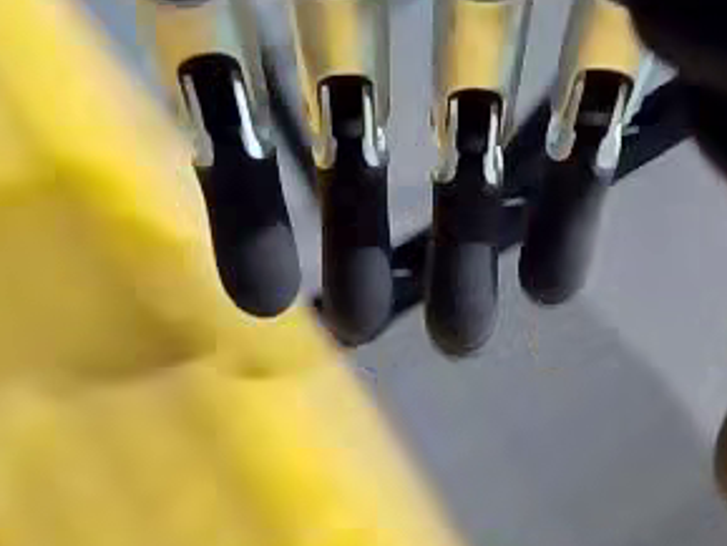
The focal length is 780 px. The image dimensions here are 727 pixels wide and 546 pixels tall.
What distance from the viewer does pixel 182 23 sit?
0.372ft

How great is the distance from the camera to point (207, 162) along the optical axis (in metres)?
0.120

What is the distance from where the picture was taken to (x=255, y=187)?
12.1 cm

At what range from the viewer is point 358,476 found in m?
0.110

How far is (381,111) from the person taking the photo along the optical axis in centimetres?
13.5

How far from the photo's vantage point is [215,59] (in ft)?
0.388

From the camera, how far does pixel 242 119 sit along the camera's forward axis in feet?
0.396
